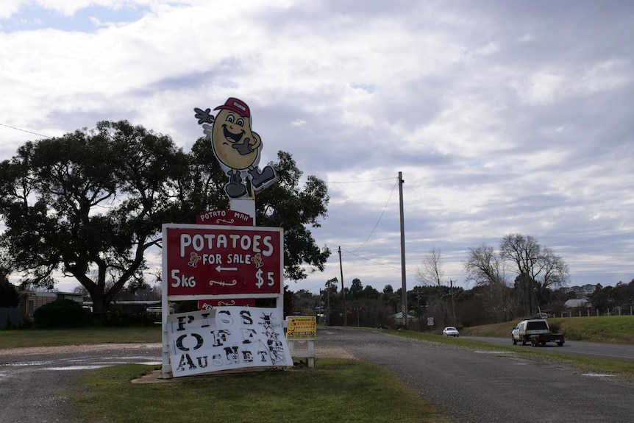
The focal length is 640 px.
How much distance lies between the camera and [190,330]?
13.8 m

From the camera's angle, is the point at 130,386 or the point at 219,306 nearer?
the point at 130,386

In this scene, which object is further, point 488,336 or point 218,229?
point 488,336

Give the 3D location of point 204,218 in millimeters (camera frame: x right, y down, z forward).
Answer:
(-2618, 171, 14773)

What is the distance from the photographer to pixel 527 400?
407 inches

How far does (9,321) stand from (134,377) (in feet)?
116

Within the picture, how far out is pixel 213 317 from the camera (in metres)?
13.9

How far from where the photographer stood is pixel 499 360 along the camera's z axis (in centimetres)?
1852

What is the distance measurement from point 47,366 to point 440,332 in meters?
64.1

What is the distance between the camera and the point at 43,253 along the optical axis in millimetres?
45375

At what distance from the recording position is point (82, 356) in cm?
2183

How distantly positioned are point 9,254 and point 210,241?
121ft

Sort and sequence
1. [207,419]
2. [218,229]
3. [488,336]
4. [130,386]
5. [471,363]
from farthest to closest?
[488,336] > [471,363] > [218,229] > [130,386] > [207,419]

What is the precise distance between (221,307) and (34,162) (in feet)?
118

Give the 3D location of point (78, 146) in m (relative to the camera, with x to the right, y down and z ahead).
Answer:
(-17.16, -4.65, 45.81)

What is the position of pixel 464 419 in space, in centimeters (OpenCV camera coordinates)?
(206, 291, 890)

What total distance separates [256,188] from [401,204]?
1126 inches

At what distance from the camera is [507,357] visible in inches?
791

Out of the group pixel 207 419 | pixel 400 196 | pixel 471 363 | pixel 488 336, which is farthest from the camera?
pixel 488 336

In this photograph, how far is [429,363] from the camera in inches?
696

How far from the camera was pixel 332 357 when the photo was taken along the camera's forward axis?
19.7 metres

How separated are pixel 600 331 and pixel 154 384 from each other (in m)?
43.0
